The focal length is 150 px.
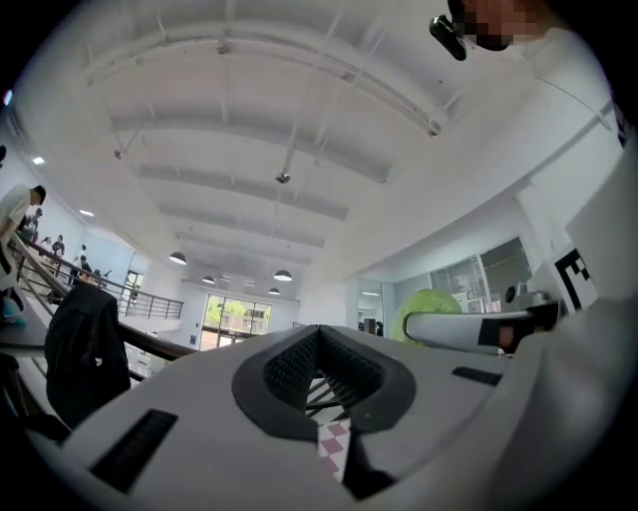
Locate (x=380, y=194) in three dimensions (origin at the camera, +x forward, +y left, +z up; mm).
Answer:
(2583, -1147, 1111)

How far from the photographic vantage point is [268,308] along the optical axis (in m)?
5.891

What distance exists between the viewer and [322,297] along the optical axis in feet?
14.594

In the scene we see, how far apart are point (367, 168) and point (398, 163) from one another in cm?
54.7

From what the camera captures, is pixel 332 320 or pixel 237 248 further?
pixel 237 248

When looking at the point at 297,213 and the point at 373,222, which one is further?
the point at 297,213

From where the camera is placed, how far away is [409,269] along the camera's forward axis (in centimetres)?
334.5

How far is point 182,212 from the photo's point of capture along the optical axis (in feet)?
11.129

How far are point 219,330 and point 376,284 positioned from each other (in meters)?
6.282

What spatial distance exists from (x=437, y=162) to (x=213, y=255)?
6.657 metres

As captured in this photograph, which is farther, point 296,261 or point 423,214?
point 296,261

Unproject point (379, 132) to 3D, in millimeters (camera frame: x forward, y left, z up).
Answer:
(1755, -883, 1770)

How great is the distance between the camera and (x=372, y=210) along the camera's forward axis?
2744 mm

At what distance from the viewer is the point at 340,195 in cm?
306.0

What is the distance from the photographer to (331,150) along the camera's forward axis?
2.139 metres

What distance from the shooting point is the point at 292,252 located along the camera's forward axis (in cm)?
512.6

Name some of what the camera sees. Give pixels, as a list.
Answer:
- vegetable (429,301)

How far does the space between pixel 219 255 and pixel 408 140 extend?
628.6 centimetres
